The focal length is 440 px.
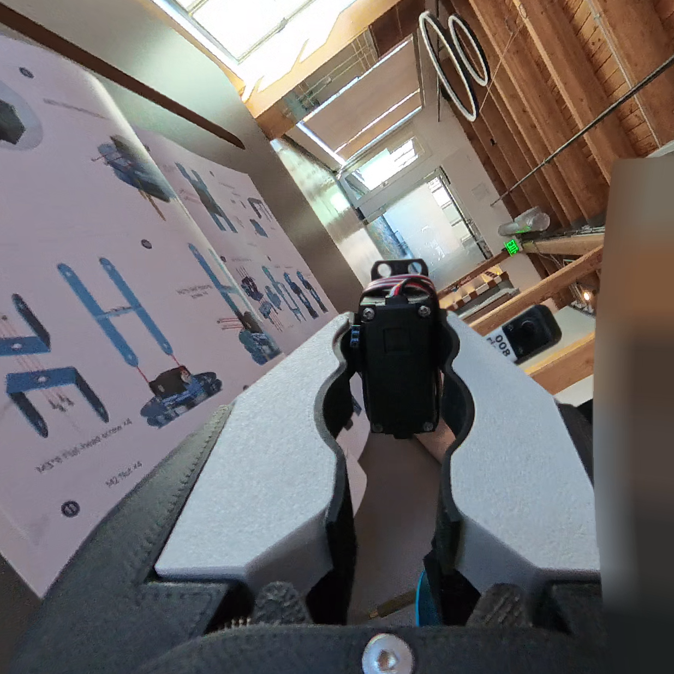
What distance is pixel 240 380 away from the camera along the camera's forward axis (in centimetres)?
23.4

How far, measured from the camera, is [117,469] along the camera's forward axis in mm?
165

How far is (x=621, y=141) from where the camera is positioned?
4.027m

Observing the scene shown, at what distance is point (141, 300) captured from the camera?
21.3cm

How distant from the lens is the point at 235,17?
527.0 cm

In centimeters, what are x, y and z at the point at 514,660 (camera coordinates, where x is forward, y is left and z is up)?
(4.6, -2.1, -3.7)

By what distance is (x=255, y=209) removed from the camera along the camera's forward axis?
476 millimetres

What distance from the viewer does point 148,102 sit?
0.397m

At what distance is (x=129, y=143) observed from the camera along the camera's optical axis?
268 mm

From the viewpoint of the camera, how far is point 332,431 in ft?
0.346
